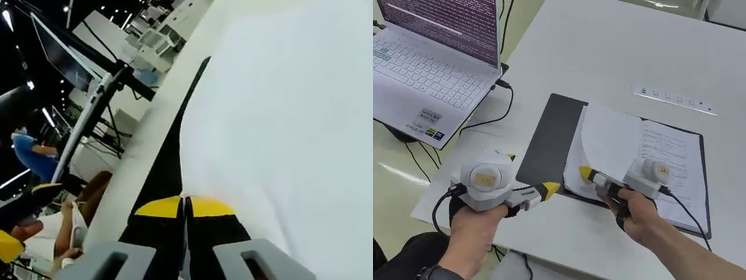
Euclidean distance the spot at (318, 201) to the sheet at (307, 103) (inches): 3
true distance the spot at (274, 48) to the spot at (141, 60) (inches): 160
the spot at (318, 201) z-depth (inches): 3
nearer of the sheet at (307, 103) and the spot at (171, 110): sheet at (307, 103)
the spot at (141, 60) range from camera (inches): 147
